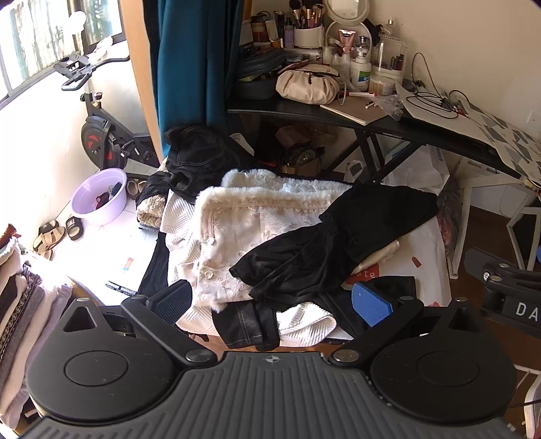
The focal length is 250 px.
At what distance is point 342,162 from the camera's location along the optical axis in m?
1.395

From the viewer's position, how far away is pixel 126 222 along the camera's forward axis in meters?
1.403

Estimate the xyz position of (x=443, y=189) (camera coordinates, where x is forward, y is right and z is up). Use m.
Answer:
(1.123, 0.917, 0.199)

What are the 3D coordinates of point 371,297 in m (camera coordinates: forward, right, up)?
(0.114, 0.049, -0.034)

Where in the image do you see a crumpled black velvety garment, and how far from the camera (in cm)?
(338, 243), 57.7 cm

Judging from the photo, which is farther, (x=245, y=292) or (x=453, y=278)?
(x=453, y=278)

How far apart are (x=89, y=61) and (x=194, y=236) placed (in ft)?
5.322

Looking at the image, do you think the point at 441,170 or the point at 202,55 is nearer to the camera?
the point at 202,55

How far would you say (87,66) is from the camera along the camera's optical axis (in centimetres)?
102.1

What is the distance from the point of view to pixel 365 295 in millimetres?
122

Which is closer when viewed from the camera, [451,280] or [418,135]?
[418,135]

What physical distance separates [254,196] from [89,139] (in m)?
1.520

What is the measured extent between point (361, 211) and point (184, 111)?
0.612m

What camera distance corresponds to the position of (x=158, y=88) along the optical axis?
24.32 inches

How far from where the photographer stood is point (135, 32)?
22.13 inches

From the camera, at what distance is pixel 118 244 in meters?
0.658

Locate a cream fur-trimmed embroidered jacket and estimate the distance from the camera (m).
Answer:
[243, 230], 0.587 m

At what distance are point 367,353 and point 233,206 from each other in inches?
22.09

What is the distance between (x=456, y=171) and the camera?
1.182 metres
